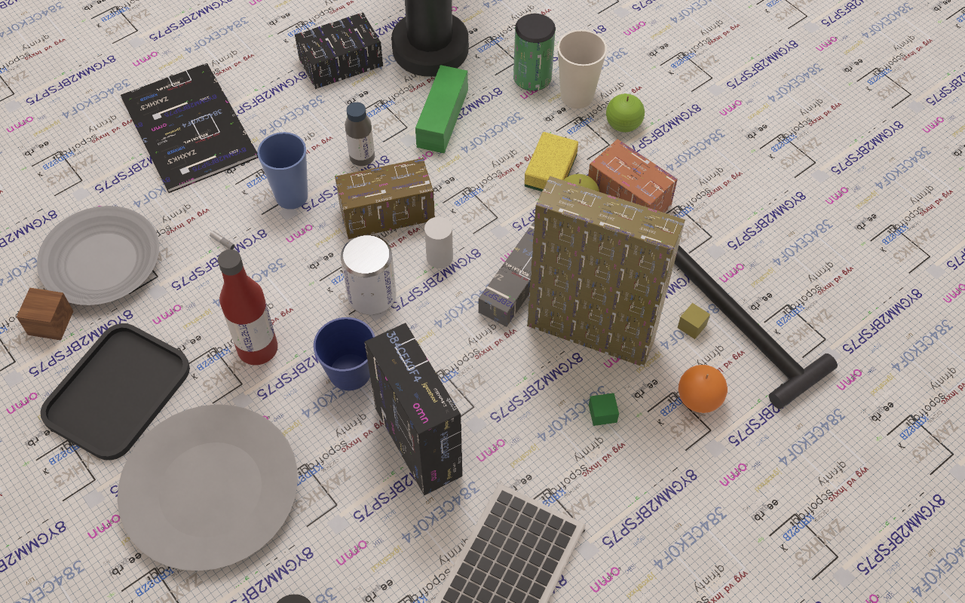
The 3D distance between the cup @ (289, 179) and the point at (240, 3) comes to 0.49 m.
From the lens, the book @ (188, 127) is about 1.92 m away.
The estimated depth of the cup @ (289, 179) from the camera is 1.77 m.
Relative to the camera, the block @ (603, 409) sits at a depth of 1.63 m.
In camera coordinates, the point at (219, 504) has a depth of 1.58 m.
